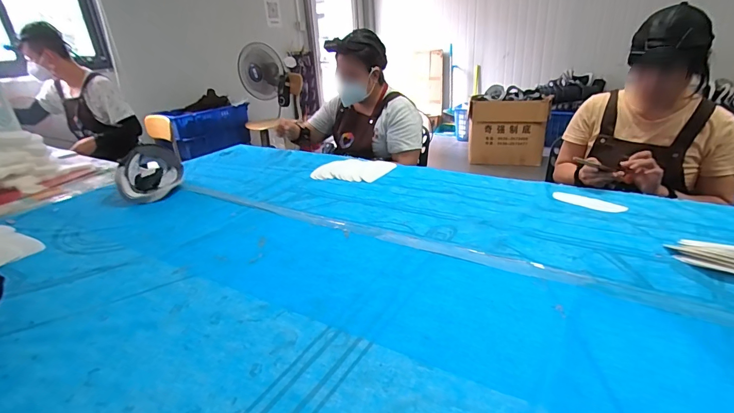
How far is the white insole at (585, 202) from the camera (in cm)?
96.6
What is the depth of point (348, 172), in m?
1.299
